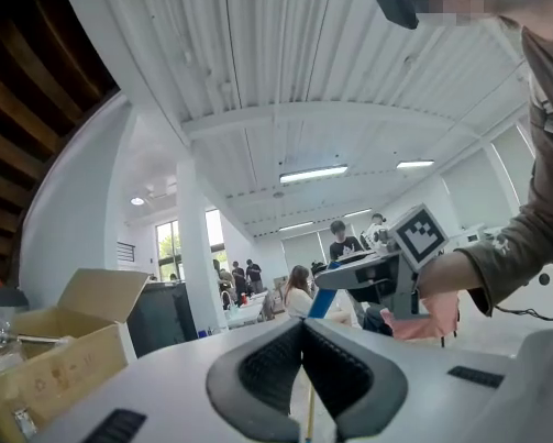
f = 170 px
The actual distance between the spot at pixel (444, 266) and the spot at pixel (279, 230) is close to 4.2 m.
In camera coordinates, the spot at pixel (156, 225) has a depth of 4.7 m.
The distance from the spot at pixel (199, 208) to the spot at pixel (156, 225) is 4.2 m.
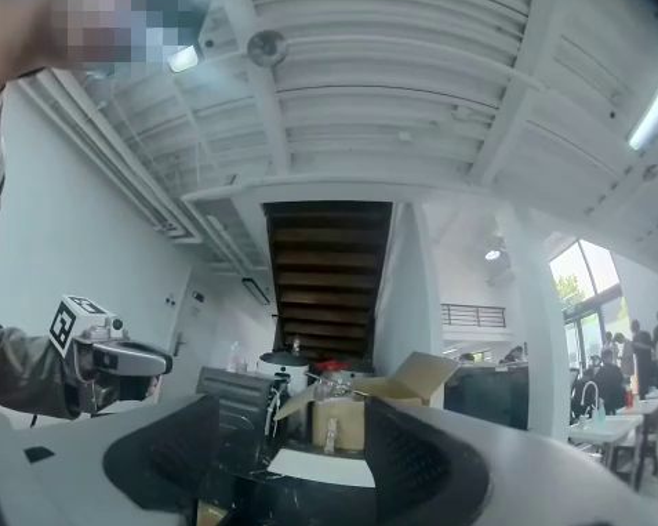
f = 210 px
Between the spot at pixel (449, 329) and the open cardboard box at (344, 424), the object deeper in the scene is the spot at pixel (449, 329).
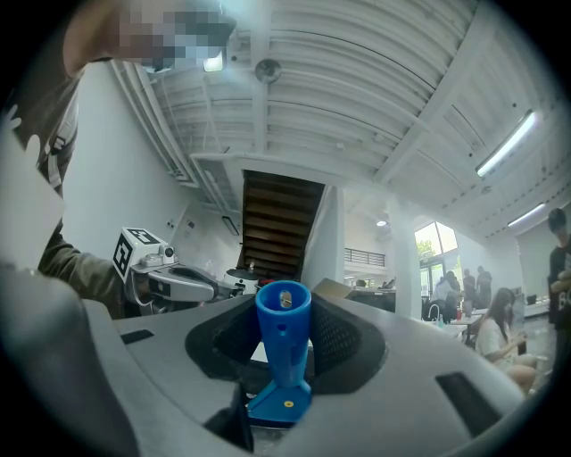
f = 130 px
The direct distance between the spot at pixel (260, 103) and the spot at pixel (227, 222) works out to 2.9 m.
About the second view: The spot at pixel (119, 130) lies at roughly 1.2 m from the camera.
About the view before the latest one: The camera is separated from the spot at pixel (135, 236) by 1.7 m.
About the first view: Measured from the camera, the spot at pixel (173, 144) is 1.6 m away.
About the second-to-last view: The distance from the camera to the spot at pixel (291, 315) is 2.7 m.
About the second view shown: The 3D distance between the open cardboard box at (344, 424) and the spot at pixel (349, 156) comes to 1.9 m.
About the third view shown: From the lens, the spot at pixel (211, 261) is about 1.3 m away.
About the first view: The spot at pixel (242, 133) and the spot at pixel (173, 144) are 0.8 m apart.
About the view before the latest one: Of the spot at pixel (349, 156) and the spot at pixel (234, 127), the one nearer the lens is the spot at pixel (234, 127).
